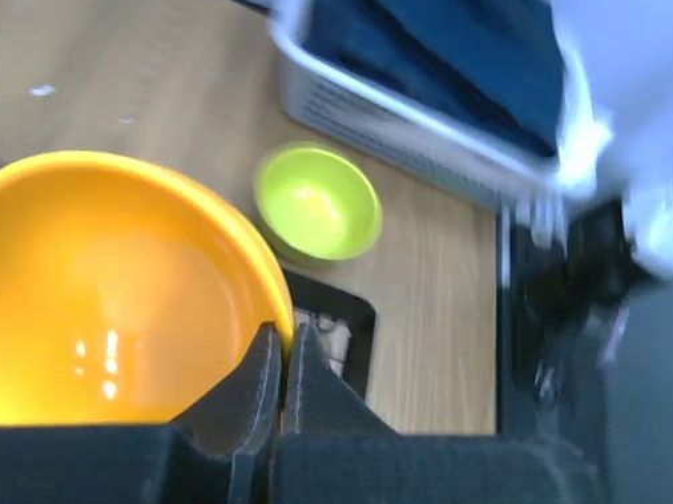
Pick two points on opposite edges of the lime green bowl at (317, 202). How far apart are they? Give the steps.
True size ~ 10.7 cm
Opposite edges: (309, 145), (327, 260)
Size in pixels = sqrt((327 - 309)**2 + (260 - 145)**2) = 116 px
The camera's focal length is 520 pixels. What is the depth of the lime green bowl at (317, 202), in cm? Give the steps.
Depth = focal length * true size / size in pixels = 520 * 10.7 / 116 = 48.0 cm
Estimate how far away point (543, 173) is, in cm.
48.7
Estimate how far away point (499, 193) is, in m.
0.547
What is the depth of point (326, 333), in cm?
43.6
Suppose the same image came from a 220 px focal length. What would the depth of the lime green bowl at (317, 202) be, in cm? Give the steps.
Depth = focal length * true size / size in pixels = 220 * 10.7 / 116 = 20.3 cm
